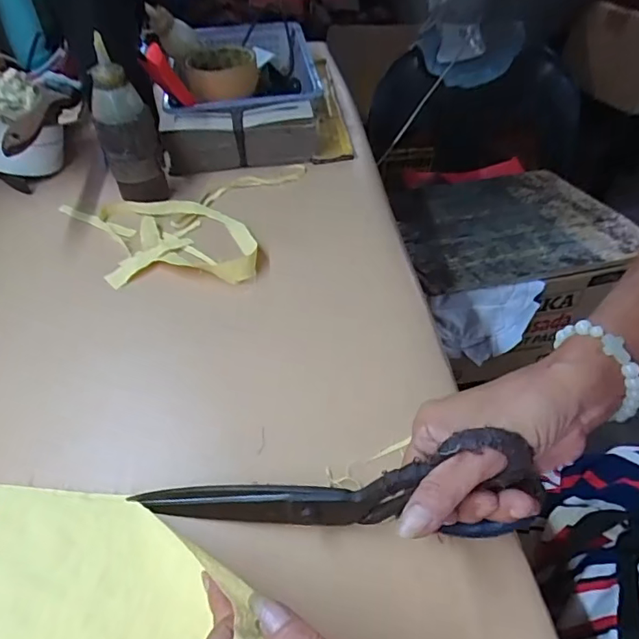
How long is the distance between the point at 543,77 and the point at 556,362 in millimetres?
877

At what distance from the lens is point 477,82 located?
0.890m

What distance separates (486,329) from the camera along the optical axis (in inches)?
26.80

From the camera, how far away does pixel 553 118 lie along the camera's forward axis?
3.645ft

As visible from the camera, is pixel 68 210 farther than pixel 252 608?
Yes

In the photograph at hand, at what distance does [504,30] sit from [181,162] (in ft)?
2.046

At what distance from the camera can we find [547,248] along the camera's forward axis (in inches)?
28.26

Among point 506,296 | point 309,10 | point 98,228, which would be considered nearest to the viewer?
point 98,228

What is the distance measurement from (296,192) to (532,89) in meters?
0.680

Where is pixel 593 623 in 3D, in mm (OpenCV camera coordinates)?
(176, 195, 313)

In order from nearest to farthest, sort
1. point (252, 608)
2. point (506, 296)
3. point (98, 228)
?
1. point (252, 608)
2. point (98, 228)
3. point (506, 296)

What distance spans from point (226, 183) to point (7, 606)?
16.46 inches

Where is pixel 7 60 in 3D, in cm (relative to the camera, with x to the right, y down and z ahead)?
(-35.7, -29.5, 57.8)

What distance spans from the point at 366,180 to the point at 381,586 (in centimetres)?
41.9

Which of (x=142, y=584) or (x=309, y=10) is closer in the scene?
(x=142, y=584)

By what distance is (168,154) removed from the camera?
53.5 centimetres

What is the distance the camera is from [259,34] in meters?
0.700

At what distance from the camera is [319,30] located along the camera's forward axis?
169.7 cm

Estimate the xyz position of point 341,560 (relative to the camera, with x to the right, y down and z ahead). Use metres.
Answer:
(0.012, 0.134, 0.269)

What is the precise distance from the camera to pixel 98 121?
450 mm

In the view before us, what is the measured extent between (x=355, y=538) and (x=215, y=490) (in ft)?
0.280

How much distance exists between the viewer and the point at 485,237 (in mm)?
728

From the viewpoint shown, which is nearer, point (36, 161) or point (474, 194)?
point (36, 161)
